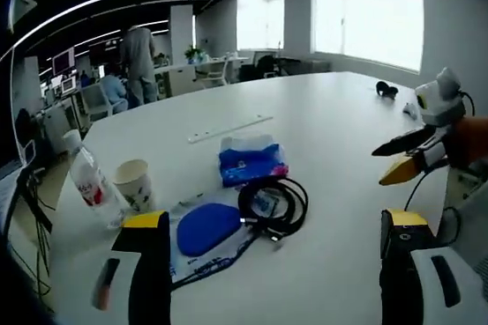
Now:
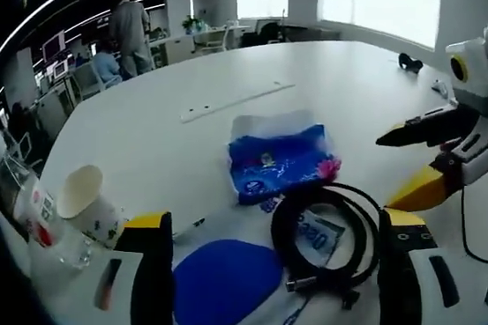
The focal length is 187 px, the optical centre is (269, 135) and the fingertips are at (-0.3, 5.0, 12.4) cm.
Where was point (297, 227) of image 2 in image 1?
[253, 198]
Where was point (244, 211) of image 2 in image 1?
[225, 191]
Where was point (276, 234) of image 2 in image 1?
[240, 201]
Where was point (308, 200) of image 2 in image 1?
[262, 185]
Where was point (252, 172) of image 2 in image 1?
[232, 170]
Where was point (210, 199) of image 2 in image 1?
[206, 185]
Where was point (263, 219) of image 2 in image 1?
[235, 194]
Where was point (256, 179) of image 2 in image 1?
[233, 173]
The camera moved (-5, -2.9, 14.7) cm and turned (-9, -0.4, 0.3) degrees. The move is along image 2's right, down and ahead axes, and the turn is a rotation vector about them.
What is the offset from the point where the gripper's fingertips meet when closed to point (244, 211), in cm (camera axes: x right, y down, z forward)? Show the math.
In image 1: (225, 191)
Lens distortion: small
With the camera's turn undone = (225, 191) rotated by (9, 0.4, -0.3) degrees = (228, 160)
Parallax in y = 160 - 211 = -51 px
Pixels from centre = 160 - 135 = 25 px
Depth = (focal length * move down - pixels from centre * move ahead) / parallax = (187 * (-2.9) - 25 * 14.7) / (-51) = (-542.3 - 367.5) / (-51) = -909.8 / (-51) = 17.8 cm
Right of the camera ≈ -2.6 cm
Down from the camera ≈ 7.8 cm
Offset = (right, down, depth) - fingertips = (-2.6, 7.8, 17.8) - (-0.3, 5.0, 12.4) = (-2.3, 2.8, 5.4) cm
Between the fingers? no
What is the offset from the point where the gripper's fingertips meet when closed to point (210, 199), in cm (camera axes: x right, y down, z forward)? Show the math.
In image 1: (206, 185)
Lens distortion: small
With the camera's turn undone = (206, 185) rotated by (9, 0.4, -0.3) degrees = (209, 155)
Parallax in y = 155 - 199 = -44 px
Pixels from centre = 155 - 135 = 20 px
Depth = (focal length * move down - pixels from centre * move ahead) / parallax = (187 * (-2.9) - 20 * 14.7) / (-44) = (-542.3 - 294) / (-44) = -836.3 / (-44) = 19.0 cm
Right of the camera ≈ -6.5 cm
Down from the camera ≈ 7.1 cm
Offset = (right, down, depth) - fingertips = (-6.5, 7.1, 19.0) - (-0.3, 5.0, 12.4) = (-6.2, 2.1, 6.6) cm
Between the fingers? no
